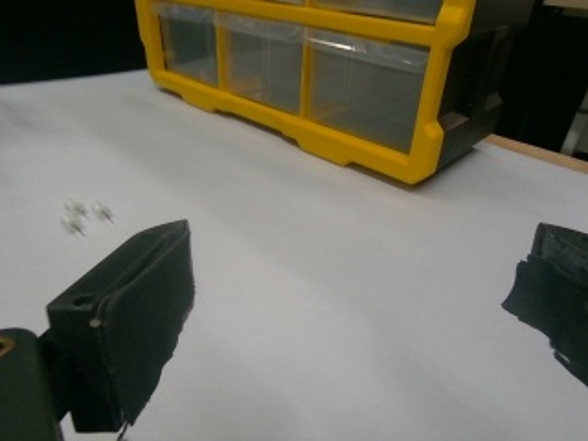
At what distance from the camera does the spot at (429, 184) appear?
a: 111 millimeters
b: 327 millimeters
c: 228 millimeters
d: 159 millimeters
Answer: b
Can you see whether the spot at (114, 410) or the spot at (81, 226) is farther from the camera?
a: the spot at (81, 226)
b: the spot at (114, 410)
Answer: a
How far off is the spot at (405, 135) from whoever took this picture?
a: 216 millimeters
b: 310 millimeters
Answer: b
